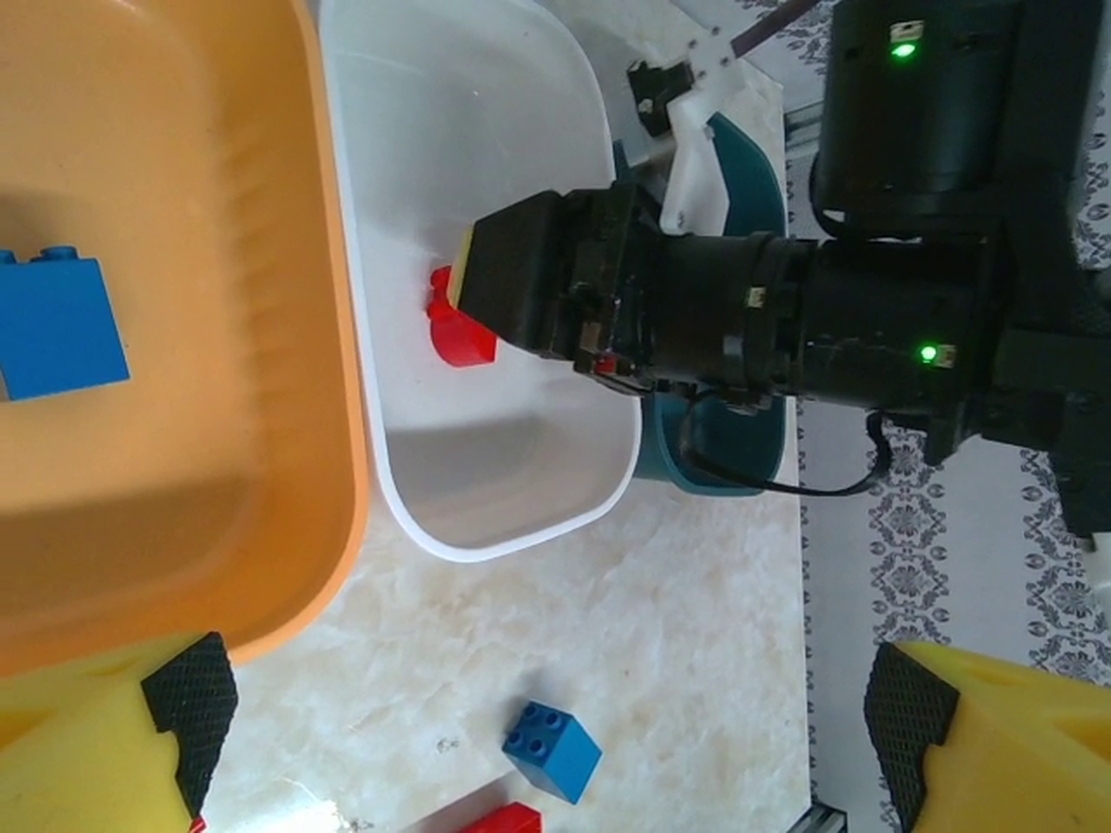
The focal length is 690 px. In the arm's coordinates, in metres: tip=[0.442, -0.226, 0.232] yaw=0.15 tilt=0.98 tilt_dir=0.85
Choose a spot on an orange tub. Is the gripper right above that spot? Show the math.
Orange tub: pixel (261, 436)
Going straight down, the gripper lands at: (92, 563)
Gap right in the image ≈ 0.050 m
Gap up in the image ≈ 0.046 m
Image right, in the arm's axes = (cos(yaw), sin(yaw)) = (cos(0.15), sin(0.15)) = (0.989, 0.149)
Image up, in the arm's axes = (-sin(yaw), cos(yaw)) = (-0.149, 0.989)
Move = gap right × image right + gap up × image up = 0.050 × (0.989, 0.149) + 0.046 × (-0.149, 0.989) = (0.043, 0.053) m
Target = tip + move = (0.442, -0.226) + (0.043, 0.053) = (0.485, -0.173) m
Distance to move = √(0.043² + 0.053²) = 0.068 m
Lined up (within 0.02 m)? 0.068 ≥ 0.02, so no
